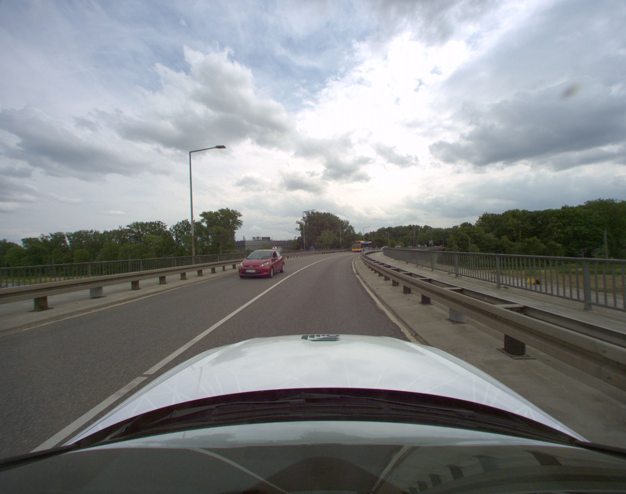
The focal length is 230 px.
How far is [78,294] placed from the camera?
7.47 meters

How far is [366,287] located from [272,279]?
4704 millimetres

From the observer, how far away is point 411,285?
19.4ft

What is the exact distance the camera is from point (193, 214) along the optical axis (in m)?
16.7

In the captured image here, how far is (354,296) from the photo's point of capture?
7.14 meters

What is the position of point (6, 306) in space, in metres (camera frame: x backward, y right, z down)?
(-5.99, -7.96, 1.54)

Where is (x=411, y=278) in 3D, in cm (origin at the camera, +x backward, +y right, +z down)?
(-562, 226, 79)

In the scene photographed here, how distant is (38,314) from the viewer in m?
5.13

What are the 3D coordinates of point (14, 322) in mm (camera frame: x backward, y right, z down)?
(-4637, -5990, 1506)

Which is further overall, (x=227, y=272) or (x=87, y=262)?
(x=227, y=272)

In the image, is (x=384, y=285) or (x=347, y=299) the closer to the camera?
(x=347, y=299)

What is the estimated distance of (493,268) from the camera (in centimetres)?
712

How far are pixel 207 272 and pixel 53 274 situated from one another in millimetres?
6712

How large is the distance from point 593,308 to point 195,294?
9.73m

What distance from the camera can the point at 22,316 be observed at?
502cm

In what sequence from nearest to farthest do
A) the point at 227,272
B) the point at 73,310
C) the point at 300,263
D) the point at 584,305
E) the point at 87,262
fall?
1. the point at 584,305
2. the point at 73,310
3. the point at 87,262
4. the point at 227,272
5. the point at 300,263

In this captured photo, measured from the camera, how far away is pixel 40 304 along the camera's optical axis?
6150 millimetres

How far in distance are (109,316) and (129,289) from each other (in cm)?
358

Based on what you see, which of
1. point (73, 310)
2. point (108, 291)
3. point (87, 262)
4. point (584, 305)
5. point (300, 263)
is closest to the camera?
point (584, 305)

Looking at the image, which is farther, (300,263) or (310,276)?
(300,263)

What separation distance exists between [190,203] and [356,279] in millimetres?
13103

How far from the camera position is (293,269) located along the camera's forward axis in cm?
1584

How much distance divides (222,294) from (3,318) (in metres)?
4.34
